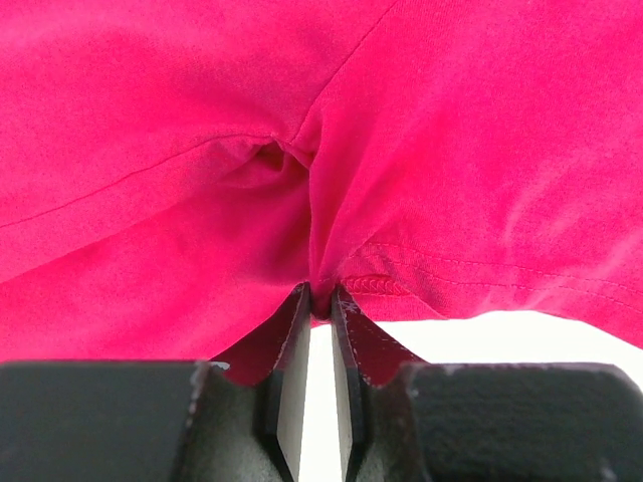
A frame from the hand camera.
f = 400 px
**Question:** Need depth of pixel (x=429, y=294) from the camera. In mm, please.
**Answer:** 146 millimetres.

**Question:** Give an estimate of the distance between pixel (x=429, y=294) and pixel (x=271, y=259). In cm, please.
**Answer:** 6.1 centimetres.

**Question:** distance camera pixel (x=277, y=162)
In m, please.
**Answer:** 0.141 metres.

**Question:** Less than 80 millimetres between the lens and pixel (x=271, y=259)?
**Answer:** No.

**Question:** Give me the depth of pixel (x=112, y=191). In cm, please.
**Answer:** 14.3 centimetres.

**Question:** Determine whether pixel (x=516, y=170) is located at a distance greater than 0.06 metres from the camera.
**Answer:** Yes.

